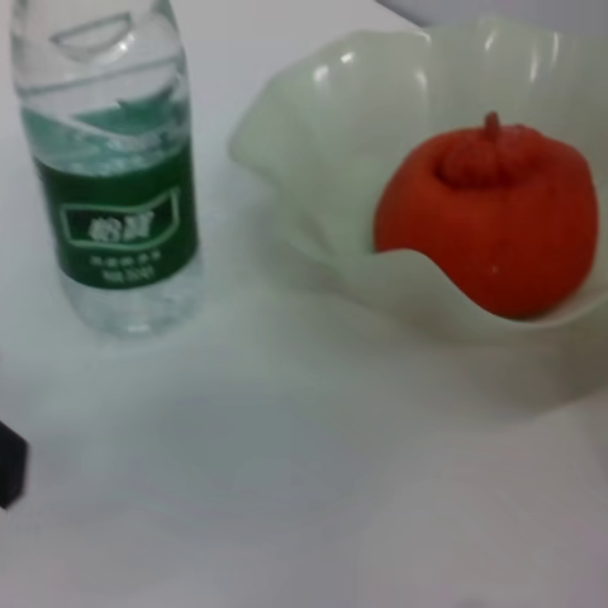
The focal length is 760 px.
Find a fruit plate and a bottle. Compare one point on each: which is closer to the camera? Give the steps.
Fruit plate: at (310, 166), depth ≈ 36.1 cm
Bottle: at (114, 190), depth ≈ 26.6 cm
Compare the depths: 26.6 < 36.1
Answer: bottle
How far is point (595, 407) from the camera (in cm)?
28.0
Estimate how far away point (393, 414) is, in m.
0.282
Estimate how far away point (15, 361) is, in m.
0.310
